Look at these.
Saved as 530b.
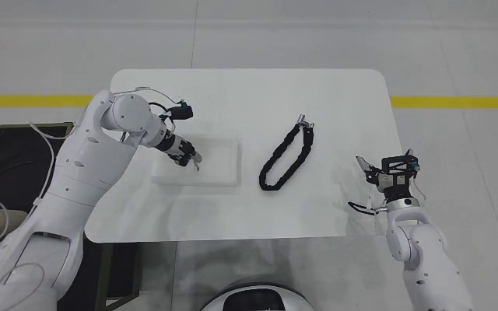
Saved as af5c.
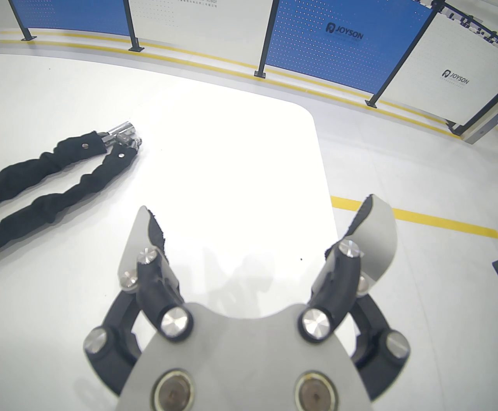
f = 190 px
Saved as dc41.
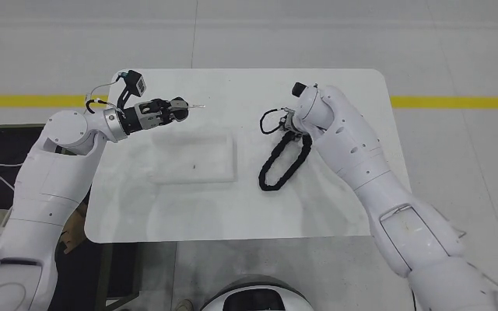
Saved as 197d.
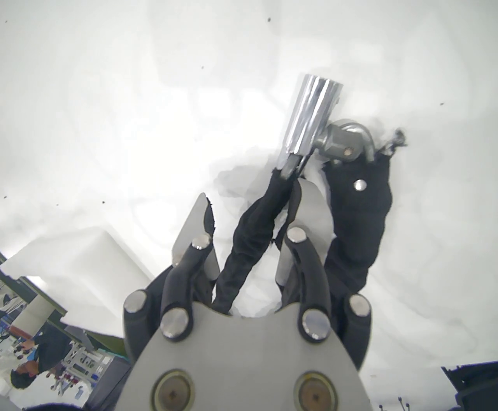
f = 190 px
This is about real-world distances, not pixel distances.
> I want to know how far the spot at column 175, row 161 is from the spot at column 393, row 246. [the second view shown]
Estimated: 260 mm.
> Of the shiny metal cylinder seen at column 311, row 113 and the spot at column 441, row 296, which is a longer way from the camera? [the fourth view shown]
The spot at column 441, row 296, by depth.
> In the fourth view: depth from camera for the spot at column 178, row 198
The camera is 145 mm from the spot at column 178, row 198.
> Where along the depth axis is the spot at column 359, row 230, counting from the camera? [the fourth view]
It's 98 mm away.
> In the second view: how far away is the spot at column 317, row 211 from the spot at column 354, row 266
It's about 192 mm.
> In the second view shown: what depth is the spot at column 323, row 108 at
The depth is 1996 mm.
